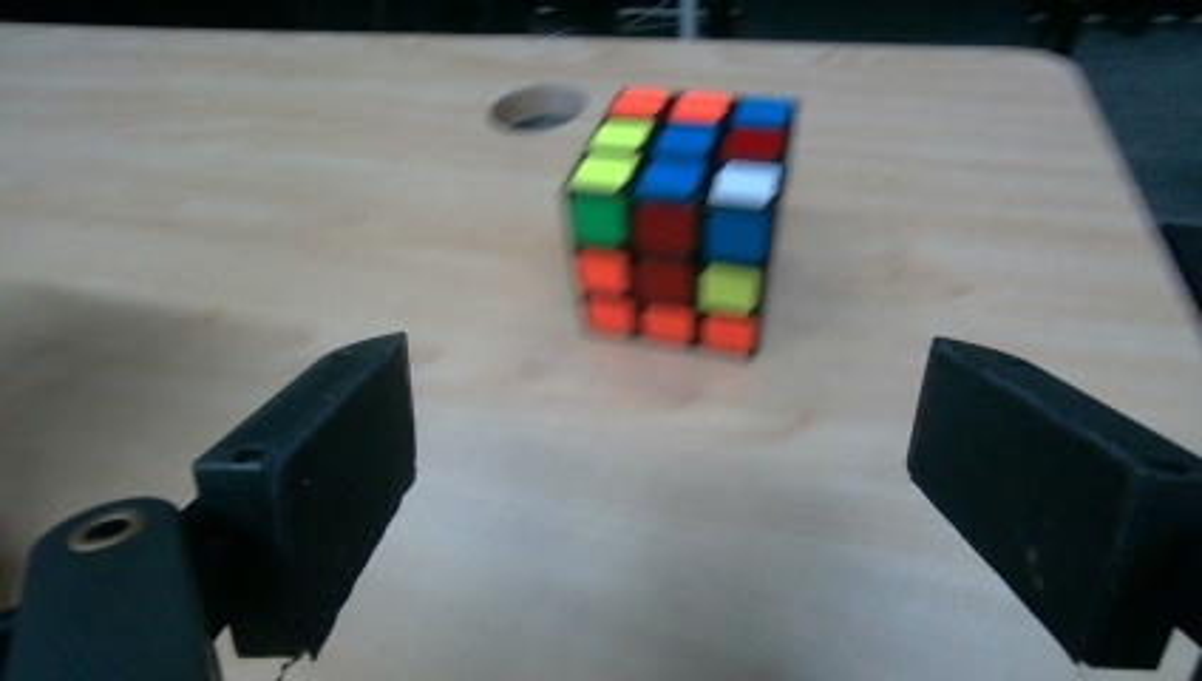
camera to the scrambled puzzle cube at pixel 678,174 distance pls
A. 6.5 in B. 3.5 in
A. 6.5 in
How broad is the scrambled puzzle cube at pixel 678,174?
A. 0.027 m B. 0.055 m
B. 0.055 m
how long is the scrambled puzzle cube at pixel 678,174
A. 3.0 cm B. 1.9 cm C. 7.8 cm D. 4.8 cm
C. 7.8 cm
